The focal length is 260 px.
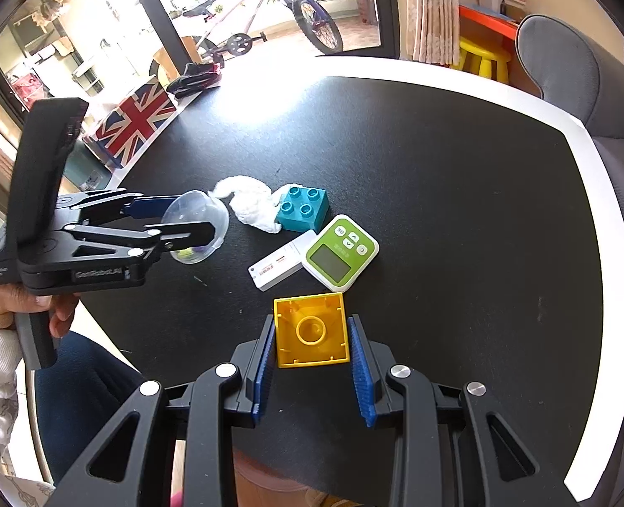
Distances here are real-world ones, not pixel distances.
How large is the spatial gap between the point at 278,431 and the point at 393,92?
0.377 m

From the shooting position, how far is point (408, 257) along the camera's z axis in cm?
17.6

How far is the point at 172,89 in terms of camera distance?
0.403 metres

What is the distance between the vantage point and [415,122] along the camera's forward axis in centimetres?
24.1

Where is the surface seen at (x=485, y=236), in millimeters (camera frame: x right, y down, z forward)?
(136, -14, 169)

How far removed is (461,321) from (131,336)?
28.0cm

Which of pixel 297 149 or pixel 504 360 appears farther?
pixel 297 149

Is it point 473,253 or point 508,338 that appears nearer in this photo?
point 508,338

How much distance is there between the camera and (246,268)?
0.200 m

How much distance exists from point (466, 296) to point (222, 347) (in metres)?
0.179

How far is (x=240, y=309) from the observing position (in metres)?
0.185

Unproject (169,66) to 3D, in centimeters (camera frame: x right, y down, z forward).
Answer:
(-81.4, -108.8, 101.8)

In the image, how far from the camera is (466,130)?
0.223 metres

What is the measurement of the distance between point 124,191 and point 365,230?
217 mm

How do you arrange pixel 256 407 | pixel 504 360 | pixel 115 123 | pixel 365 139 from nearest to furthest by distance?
1. pixel 256 407
2. pixel 504 360
3. pixel 365 139
4. pixel 115 123

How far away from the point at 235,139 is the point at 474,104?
1.030 feet

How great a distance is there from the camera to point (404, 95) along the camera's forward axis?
27.1 centimetres

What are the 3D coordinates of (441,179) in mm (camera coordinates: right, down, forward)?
(114, -66, 201)

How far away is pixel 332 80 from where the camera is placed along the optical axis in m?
0.319

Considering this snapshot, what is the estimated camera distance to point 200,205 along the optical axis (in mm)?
187

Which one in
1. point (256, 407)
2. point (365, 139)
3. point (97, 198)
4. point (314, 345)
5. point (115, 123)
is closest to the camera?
point (256, 407)

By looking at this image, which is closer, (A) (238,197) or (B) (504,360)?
(B) (504,360)

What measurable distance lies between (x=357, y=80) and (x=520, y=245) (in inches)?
11.85
